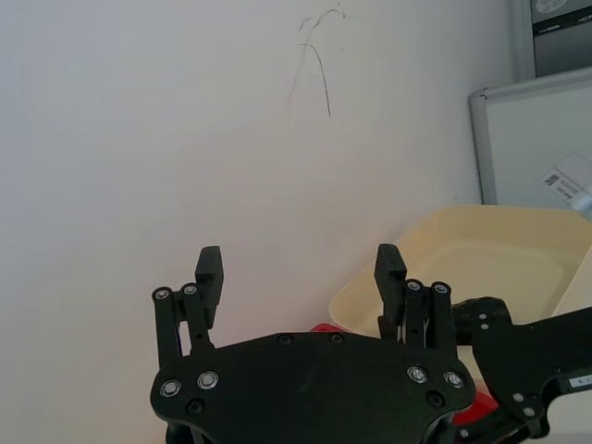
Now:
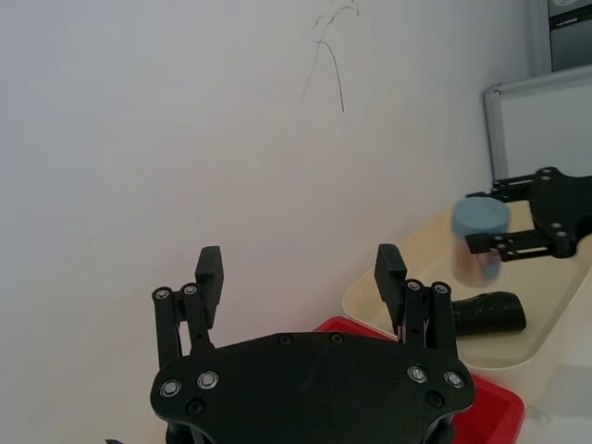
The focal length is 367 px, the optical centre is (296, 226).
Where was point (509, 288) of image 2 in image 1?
[495, 293]
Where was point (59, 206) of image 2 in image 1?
[33, 213]
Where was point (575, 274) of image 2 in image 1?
[561, 278]
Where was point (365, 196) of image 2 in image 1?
[352, 201]
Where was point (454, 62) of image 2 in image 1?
[440, 66]
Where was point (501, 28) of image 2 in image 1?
[486, 33]
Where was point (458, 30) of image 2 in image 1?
[444, 35]
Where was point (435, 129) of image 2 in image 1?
[422, 133]
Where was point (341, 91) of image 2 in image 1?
[328, 94]
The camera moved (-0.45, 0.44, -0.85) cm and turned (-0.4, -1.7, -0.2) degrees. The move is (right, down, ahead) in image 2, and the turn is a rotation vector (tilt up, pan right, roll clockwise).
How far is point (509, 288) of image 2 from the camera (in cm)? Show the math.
Match in image 1: (495, 293)
Lens distortion: small
With the camera's turn undone = (495, 293) rotated by (0.4, 1.7, 0.2) degrees = (509, 292)
Disparity in y = 292 − 288 = 4 px, too small to triangulate
Depth ≈ 52.7 cm
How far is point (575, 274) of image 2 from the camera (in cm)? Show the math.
Match in image 1: (561, 278)
Lens distortion: small
With the camera's turn undone = (561, 278) rotated by (0.4, 1.7, 0.2) degrees = (577, 277)
Disparity in y = 277 − 274 = 3 px, too small to triangulate
Depth ≈ 50.6 cm
